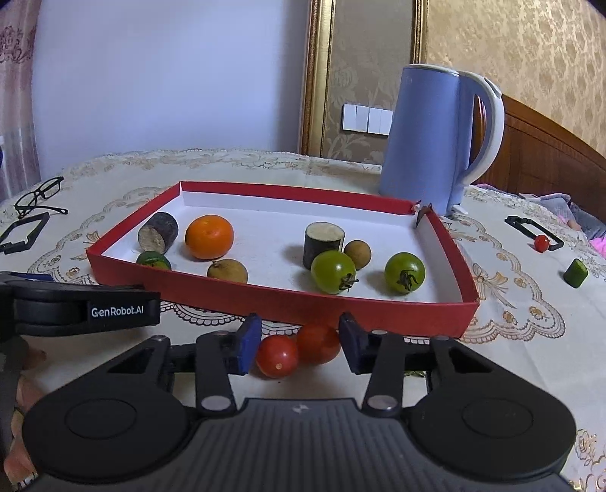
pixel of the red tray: column 264, row 298
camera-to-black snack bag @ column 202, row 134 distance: Not in the image.
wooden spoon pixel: Wooden spoon not found.
